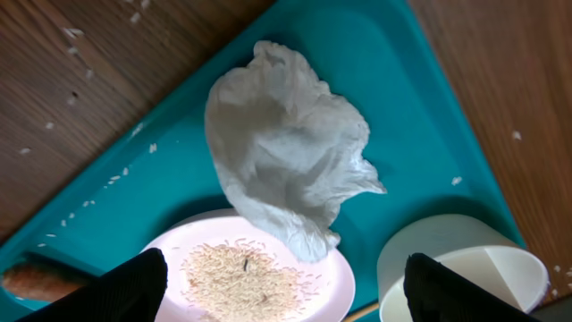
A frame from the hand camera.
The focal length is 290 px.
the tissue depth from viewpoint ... 178mm
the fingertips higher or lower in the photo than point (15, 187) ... lower
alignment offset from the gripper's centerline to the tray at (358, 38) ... right 41mm, then up 62mm
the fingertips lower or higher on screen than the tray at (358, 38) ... lower
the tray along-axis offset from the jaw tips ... 105mm
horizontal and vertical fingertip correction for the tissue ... right 1mm, then up 11mm
